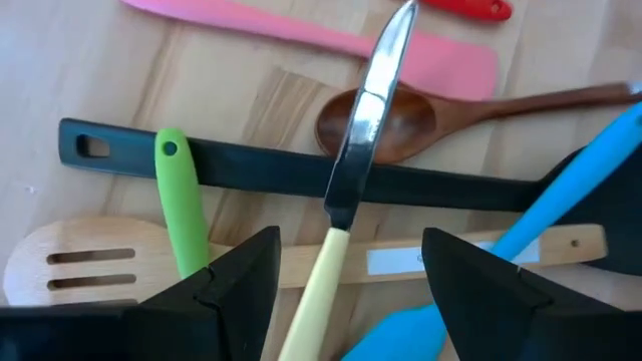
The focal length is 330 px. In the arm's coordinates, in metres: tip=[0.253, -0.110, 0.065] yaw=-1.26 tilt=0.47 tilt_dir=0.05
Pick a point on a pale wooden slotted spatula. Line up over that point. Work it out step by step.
Pale wooden slotted spatula: at (94, 259)
Going straight down, the gripper lands at: (335, 234)
Gap right in the picture ≈ -0.115 m
Gap up in the picture ≈ -0.012 m
Picture right, in the arm's axes = (cos(yaw), sin(yaw)) = (cos(-1.26), sin(-1.26)) = (0.306, -0.952)
Picture up, in the arm's axes = (-sin(yaw), cos(yaw)) = (0.952, 0.306)
Move = gap right × picture right + gap up × picture up = -0.115 × (0.306, -0.952) + (-0.012) × (0.952, 0.306) = (-0.047, 0.106) m
New position = tip + move = (0.253, -0.110) + (-0.047, 0.106) = (0.206, -0.004) m
Length of the move = √((-0.047)² + 0.106²) = 0.116 m
Lined up before moving (within 0.02 m)? 0.116 ≥ 0.02, so no
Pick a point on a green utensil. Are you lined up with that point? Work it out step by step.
Green utensil: at (179, 191)
Going straight down, the gripper lands at: (335, 234)
Gap right in the picture ≈ -0.068 m
Gap up in the picture ≈ 0.020 m
Picture right, in the arm's axes = (cos(yaw), sin(yaw)) = (cos(-1.26), sin(-1.26)) = (0.306, -0.952)
Picture up, in the arm's axes = (-sin(yaw), cos(yaw)) = (0.952, 0.306)
Move = gap right × picture right + gap up × picture up = -0.068 × (0.306, -0.952) + 0.020 × (0.952, 0.306) = (-0.002, 0.071) m
New position = tip + move = (0.253, -0.110) + (-0.002, 0.071) = (0.251, -0.039) m
Length of the move = √((-0.002)² + 0.071²) = 0.071 m
Lined up (within 0.02 m)? 0.071 ≥ 0.02, so no
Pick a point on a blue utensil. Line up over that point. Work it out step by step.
Blue utensil: at (406, 337)
Going straight down, the gripper lands at: (335, 234)
Gap right in the picture ≈ 0.040 m
Gap up in the picture ≈ -0.053 m
Picture right, in the arm's axes = (cos(yaw), sin(yaw)) = (cos(-1.26), sin(-1.26)) = (0.306, -0.952)
Picture up, in the arm's axes = (-sin(yaw), cos(yaw)) = (0.952, 0.306)
Move = gap right × picture right + gap up × picture up = 0.040 × (0.306, -0.952) + (-0.053) × (0.952, 0.306) = (-0.038, -0.054) m
New position = tip + move = (0.253, -0.110) + (-0.038, -0.054) = (0.215, -0.164) m
Length of the move = √((-0.038)² + (-0.054)²) = 0.066 m
Lined up before moving (within 0.02 m)? 0.066 ≥ 0.02, so no
